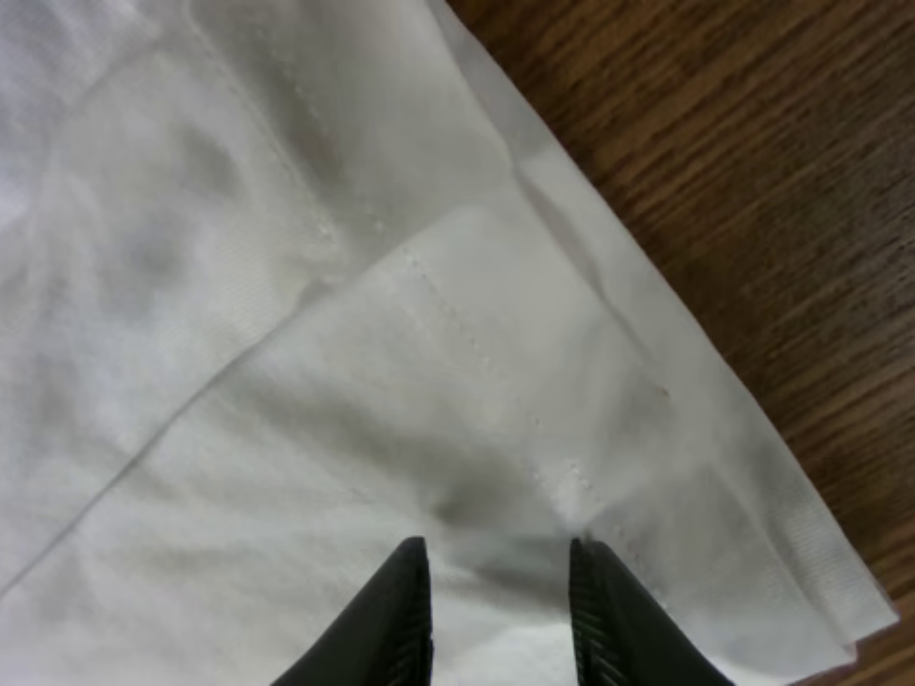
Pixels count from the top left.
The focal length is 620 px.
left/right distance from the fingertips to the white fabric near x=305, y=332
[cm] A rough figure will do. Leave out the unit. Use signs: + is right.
-3
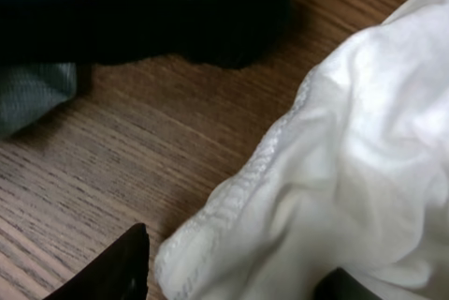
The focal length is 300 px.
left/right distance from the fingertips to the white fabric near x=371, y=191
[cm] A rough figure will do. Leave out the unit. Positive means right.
5
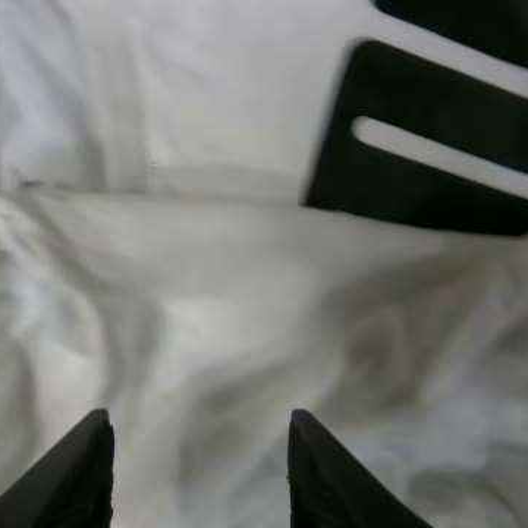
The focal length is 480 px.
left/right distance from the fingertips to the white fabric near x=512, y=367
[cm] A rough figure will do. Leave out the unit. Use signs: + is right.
10
